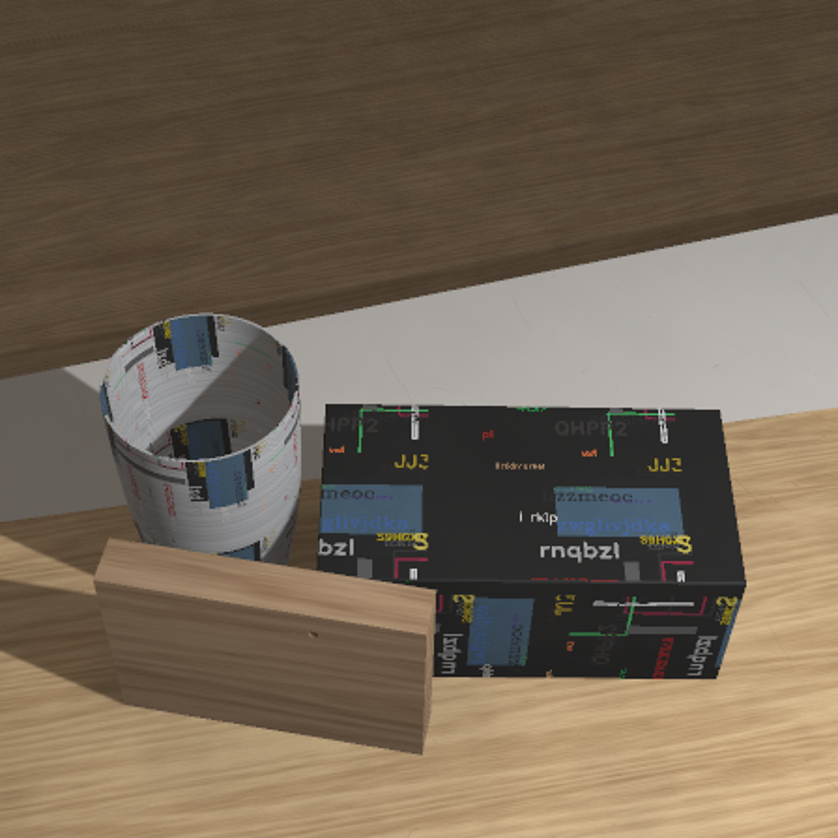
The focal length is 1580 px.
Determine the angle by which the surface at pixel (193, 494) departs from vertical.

1°

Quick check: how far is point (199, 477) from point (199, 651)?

7.3 centimeters

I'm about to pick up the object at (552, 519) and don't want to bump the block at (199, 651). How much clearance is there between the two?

0.8 centimeters

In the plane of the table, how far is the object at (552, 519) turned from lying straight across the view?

0°

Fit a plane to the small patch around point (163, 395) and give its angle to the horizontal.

88°

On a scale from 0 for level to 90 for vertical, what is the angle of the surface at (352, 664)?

90°

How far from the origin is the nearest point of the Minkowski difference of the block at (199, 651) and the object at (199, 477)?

2.0 centimeters

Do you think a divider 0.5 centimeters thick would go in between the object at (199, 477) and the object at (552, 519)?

Yes

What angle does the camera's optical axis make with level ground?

50°

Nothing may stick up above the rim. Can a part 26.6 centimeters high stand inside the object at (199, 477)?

No

